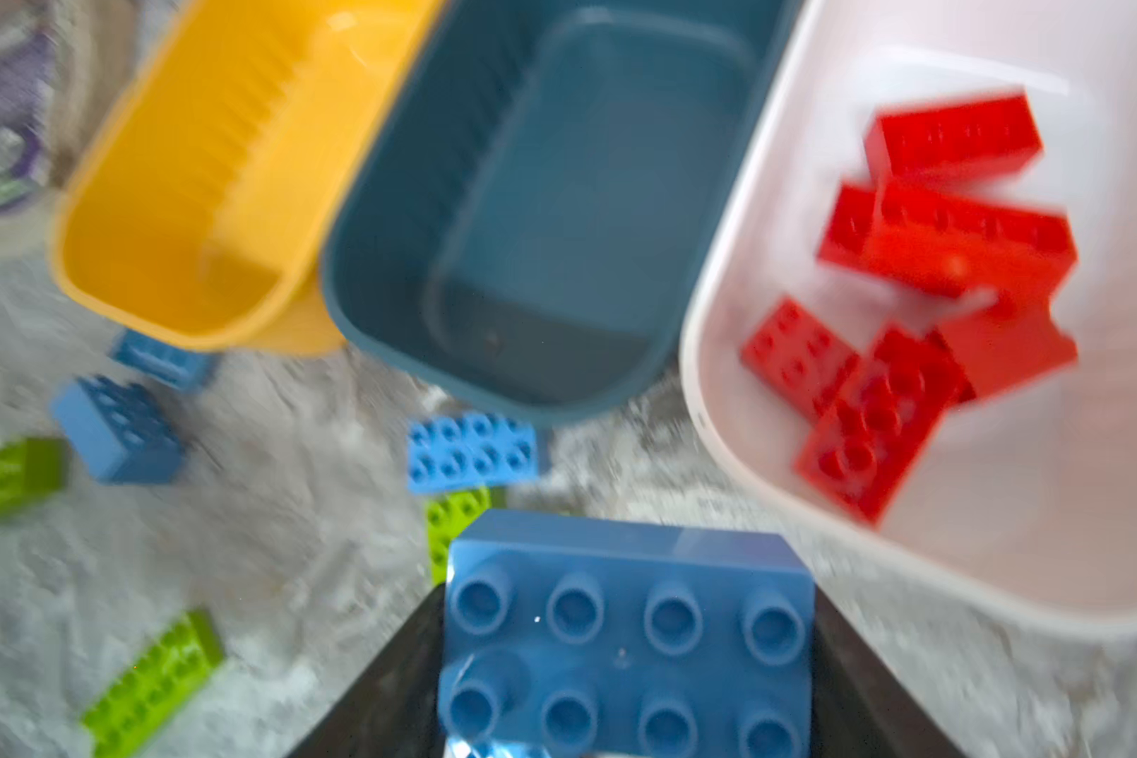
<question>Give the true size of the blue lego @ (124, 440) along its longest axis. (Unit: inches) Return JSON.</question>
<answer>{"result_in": 2.7}</answer>
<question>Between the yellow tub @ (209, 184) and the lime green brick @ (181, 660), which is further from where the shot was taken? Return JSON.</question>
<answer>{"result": "yellow tub"}</answer>
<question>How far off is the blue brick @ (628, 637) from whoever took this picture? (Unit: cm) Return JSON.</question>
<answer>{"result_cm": 8.0}</answer>
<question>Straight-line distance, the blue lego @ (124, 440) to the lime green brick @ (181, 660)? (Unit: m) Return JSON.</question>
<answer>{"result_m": 0.108}</answer>
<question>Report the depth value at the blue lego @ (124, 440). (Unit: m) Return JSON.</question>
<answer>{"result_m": 0.246}</answer>
